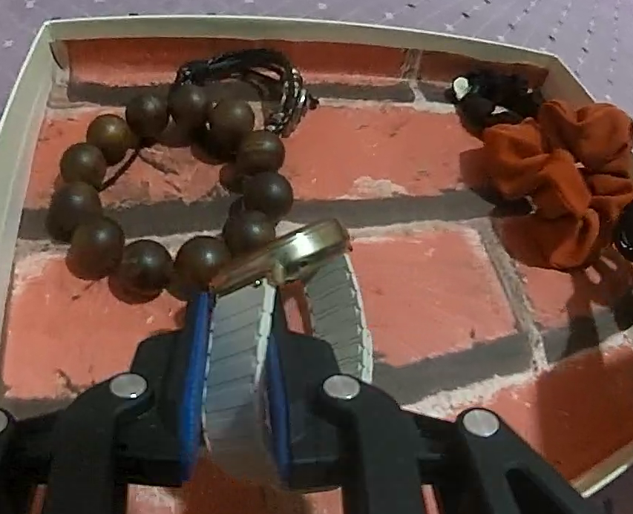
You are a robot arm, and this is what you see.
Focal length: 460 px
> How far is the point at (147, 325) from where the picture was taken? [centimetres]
About 14.7 centimetres.
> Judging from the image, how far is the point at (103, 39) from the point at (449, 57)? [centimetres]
About 20.4 centimetres.
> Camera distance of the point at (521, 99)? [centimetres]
About 26.2 centimetres.
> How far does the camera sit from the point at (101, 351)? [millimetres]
About 138 millimetres.
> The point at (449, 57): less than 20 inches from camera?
Yes.
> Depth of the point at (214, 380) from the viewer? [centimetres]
About 9.7 centimetres.
